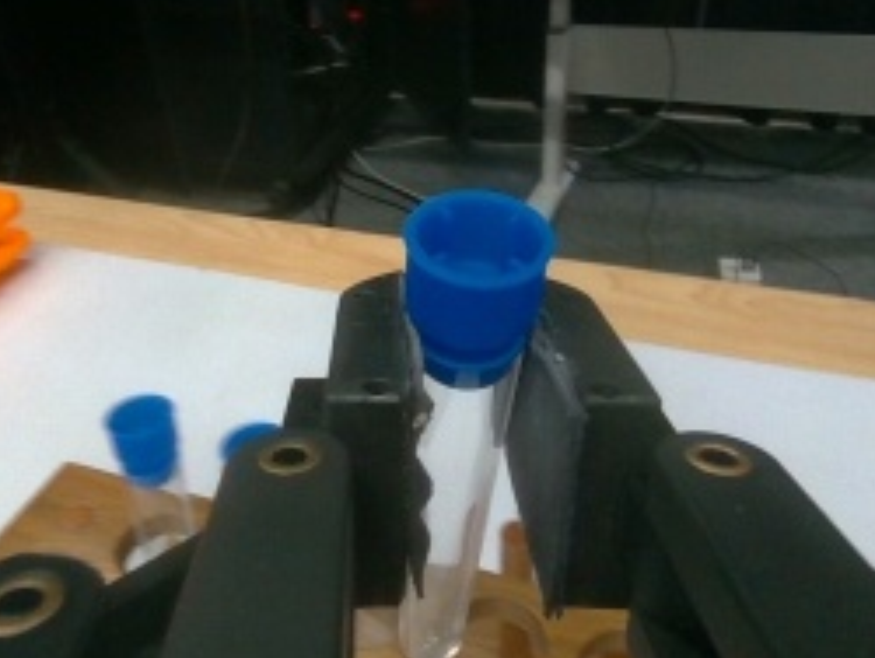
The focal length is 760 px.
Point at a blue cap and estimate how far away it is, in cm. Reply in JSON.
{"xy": [141, 418], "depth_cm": 18.2}
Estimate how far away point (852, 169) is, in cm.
177.6
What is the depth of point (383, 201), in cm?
186.0
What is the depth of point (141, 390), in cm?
38.1
